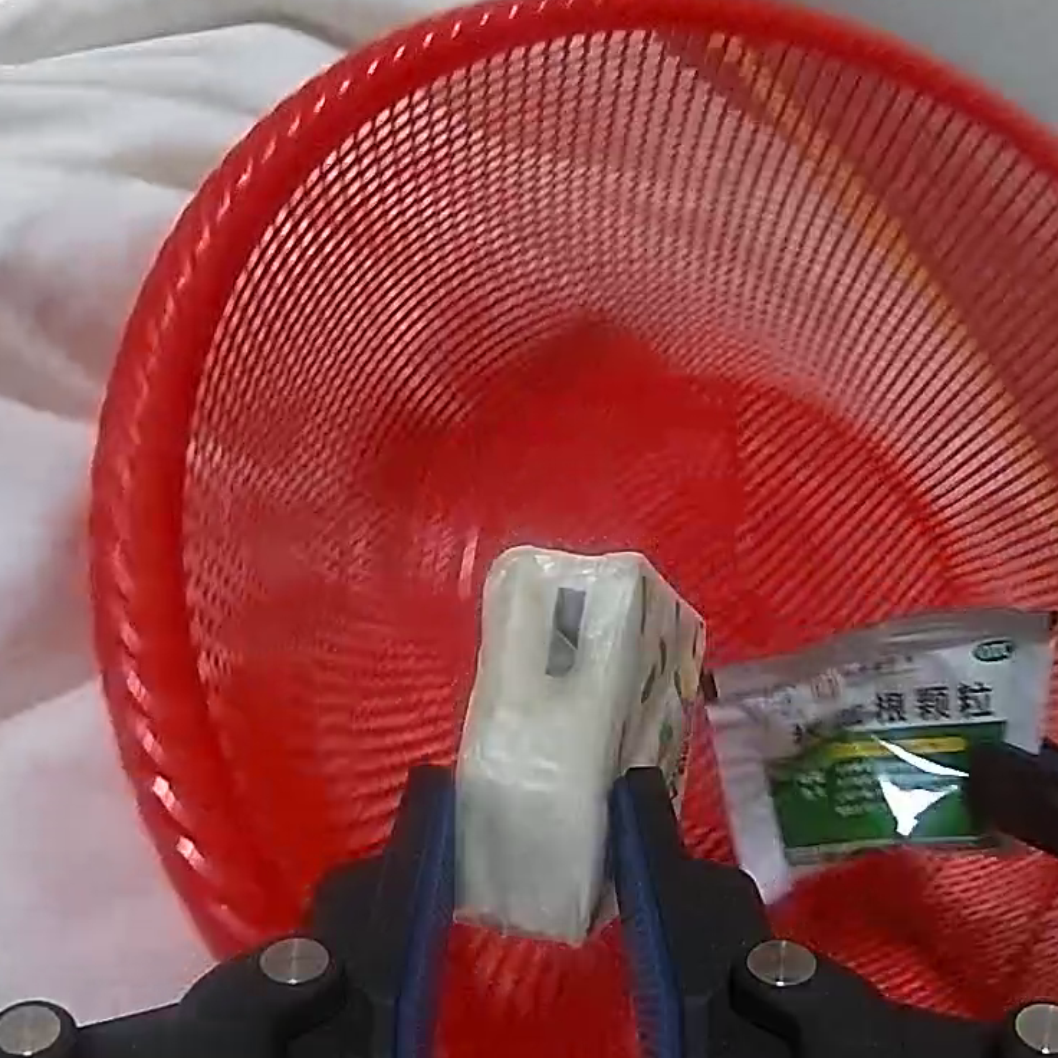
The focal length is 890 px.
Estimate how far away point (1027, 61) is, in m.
1.067
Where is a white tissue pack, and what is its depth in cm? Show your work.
Pixel: (587, 683)
Edges: (547, 938), (604, 555)
Size in pixels = sqrt((604 - 547)^2 + (938 - 555)^2) = 387 px
Actual size ≈ 5.2 cm
Distance from the camera = focal length * actual size / size in pixels = 890 * 5.2 / 387 = 12.0 cm
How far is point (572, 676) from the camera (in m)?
0.114
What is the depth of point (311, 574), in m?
0.219
